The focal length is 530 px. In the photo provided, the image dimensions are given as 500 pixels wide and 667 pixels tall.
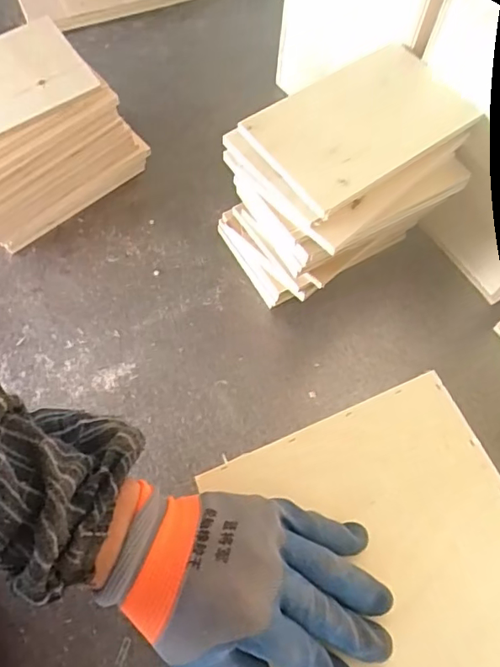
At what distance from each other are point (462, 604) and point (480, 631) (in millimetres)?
18

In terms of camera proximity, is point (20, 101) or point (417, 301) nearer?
point (20, 101)

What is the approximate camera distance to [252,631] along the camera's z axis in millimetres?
287

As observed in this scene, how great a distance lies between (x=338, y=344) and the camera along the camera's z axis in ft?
1.86

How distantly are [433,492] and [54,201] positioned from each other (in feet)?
1.48

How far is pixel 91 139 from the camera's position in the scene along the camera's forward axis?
0.53 metres

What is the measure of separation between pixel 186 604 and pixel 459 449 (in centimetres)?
22.4

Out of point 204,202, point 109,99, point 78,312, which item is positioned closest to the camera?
point 109,99

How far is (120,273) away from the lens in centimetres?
59.2

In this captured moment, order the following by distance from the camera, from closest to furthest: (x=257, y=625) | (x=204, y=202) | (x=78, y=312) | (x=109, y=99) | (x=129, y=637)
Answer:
(x=257, y=625), (x=129, y=637), (x=109, y=99), (x=78, y=312), (x=204, y=202)

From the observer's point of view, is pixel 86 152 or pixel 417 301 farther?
pixel 417 301

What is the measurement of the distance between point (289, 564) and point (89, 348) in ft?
1.07

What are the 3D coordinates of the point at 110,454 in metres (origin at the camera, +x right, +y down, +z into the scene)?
(-0.084, 0.073, 0.321)

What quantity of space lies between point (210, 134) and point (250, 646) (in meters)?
0.59

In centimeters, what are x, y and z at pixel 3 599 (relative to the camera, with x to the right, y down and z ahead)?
(-21.7, 23.4, 46.9)

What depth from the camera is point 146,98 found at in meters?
0.73

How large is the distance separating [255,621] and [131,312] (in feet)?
1.17

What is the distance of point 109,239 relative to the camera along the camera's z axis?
0.60m

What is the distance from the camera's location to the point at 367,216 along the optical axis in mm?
445

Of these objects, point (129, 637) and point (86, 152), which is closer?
point (129, 637)

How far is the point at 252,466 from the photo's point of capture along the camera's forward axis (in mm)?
380

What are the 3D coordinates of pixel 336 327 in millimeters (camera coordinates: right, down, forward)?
(93, -7, 577)

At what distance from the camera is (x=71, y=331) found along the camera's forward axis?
0.56m
